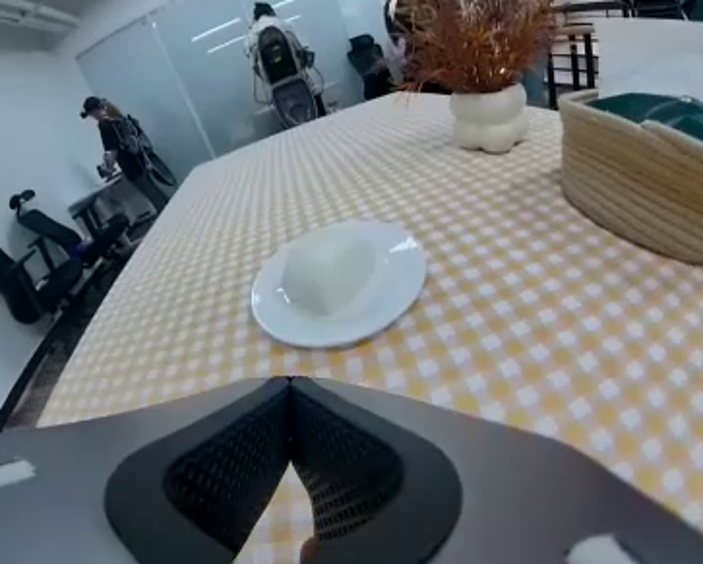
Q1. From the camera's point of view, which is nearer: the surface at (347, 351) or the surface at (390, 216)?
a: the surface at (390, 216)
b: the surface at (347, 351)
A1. b

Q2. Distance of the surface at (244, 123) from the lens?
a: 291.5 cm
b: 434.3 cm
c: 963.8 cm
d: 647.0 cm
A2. a

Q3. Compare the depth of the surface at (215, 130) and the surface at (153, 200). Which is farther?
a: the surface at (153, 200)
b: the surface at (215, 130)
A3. b

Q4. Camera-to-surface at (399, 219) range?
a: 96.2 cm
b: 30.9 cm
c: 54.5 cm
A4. b

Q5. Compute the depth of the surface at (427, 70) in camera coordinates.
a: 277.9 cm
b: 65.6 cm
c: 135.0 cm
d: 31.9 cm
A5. d

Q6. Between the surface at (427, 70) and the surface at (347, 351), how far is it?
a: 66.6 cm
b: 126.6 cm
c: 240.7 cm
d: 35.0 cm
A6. d

